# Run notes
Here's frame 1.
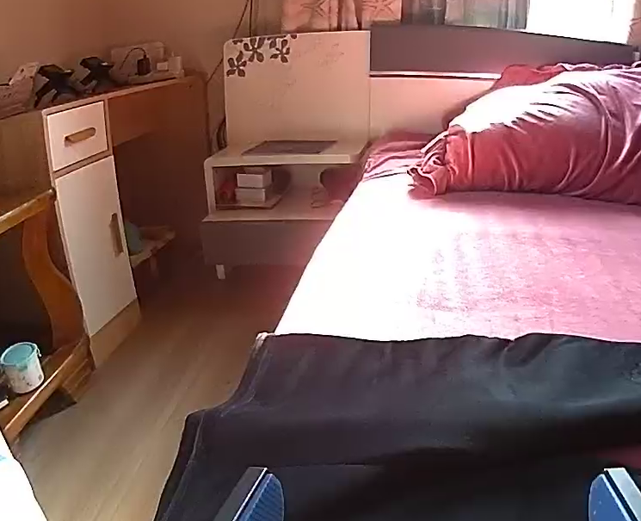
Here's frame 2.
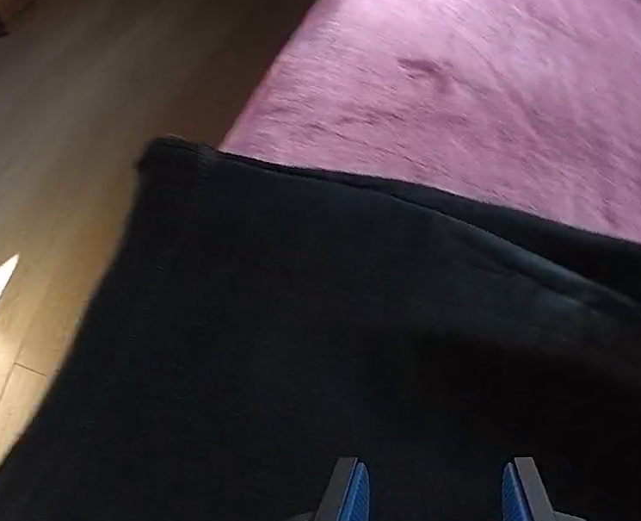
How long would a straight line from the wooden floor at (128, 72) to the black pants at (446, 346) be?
Approx. 958 mm
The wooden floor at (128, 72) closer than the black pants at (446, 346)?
No
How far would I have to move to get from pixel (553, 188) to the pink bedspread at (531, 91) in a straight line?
Approx. 108 mm
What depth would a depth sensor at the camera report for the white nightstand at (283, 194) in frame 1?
Approx. 1886 mm
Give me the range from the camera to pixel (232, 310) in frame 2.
Approx. 191 mm
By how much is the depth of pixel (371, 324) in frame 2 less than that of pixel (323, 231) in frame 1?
1494 mm
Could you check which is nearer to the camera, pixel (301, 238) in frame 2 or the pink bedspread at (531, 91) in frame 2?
Pixel (301, 238) in frame 2
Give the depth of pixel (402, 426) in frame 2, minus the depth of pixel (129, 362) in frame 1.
-1278 mm
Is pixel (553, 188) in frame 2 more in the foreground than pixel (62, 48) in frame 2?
Yes
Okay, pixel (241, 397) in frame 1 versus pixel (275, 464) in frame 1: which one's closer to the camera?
Pixel (275, 464) in frame 1
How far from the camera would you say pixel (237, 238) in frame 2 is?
Approx. 208 mm
